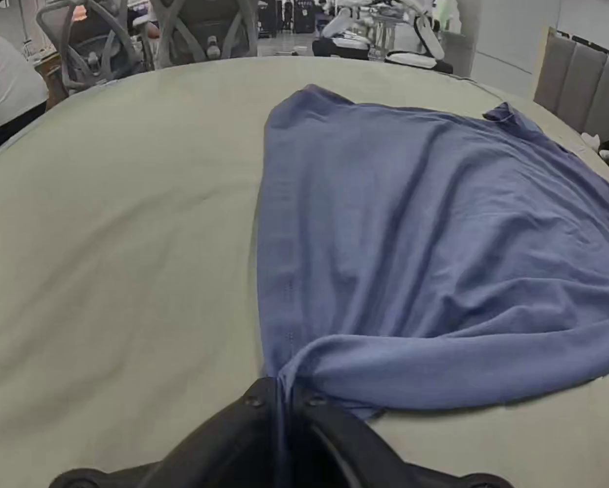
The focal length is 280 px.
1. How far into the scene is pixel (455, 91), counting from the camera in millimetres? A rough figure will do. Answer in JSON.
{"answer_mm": 616}
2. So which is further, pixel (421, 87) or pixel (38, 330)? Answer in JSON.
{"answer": "pixel (421, 87)"}
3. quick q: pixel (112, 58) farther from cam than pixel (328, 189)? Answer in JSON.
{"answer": true}
